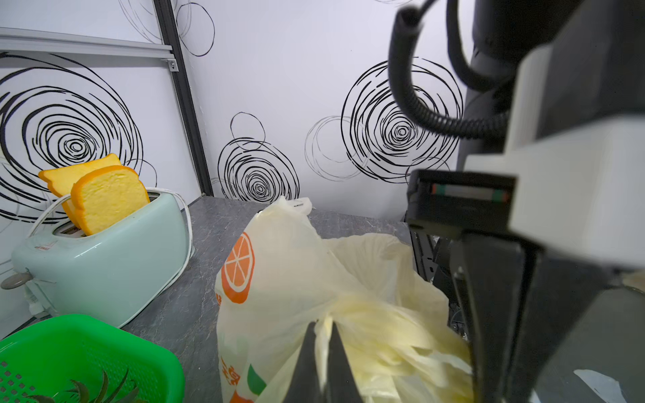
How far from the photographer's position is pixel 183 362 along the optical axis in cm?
35.1

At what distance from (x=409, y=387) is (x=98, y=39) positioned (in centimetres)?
73.7

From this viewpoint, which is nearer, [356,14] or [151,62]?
[356,14]

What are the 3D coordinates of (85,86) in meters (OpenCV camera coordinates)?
(-0.512, -0.240, 0.488)

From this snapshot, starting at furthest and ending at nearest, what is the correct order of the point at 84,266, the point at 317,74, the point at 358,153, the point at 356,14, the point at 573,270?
the point at 358,153, the point at 317,74, the point at 356,14, the point at 84,266, the point at 573,270

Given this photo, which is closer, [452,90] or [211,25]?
[452,90]

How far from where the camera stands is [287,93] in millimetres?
658

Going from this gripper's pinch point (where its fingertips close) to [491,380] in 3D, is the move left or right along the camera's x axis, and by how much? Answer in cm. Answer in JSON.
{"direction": "right", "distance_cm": 7.2}

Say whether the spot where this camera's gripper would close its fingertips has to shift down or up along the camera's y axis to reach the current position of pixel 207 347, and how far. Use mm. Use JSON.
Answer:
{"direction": "down", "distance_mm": 172}

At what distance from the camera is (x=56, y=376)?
1.004 feet

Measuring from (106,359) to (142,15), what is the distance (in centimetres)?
72.8

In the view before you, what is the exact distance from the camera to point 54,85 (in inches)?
17.46

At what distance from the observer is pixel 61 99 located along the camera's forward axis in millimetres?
456

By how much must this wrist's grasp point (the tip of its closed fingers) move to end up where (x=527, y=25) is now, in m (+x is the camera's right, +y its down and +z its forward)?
(0.090, -0.123, 0.003)

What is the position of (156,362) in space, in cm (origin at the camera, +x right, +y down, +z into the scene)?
(-19.4, 17.5, 26.5)

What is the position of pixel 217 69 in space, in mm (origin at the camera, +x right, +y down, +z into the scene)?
(-308, -376, 674)

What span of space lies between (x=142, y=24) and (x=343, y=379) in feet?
2.785

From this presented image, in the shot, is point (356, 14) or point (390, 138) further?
point (390, 138)

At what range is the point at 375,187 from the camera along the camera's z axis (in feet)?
2.358

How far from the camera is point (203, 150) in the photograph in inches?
31.34

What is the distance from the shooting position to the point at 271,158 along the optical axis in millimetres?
758

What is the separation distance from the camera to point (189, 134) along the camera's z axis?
0.756 m

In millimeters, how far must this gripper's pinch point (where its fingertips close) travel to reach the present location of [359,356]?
24

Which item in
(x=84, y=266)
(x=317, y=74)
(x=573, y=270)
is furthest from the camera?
(x=317, y=74)

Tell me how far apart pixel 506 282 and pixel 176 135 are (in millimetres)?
866

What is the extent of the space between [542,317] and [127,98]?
812mm
